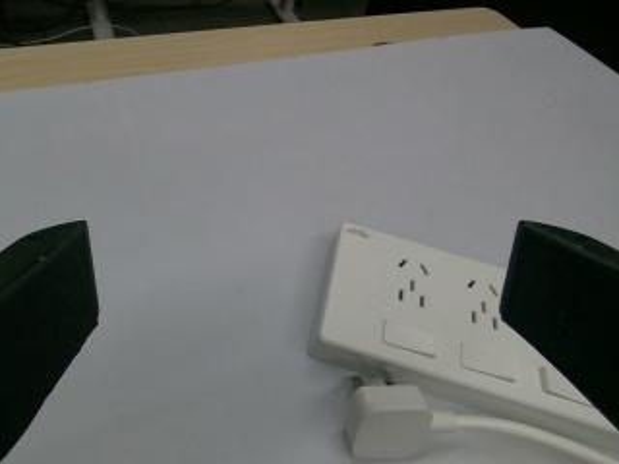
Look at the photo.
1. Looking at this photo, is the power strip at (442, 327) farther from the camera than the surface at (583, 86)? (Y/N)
N
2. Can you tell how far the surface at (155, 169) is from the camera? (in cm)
30.5 cm
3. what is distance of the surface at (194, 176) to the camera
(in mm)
308 mm
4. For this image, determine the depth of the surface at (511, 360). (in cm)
24.1 cm
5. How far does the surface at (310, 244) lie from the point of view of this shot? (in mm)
292 mm
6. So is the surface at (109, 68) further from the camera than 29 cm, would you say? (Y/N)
Y
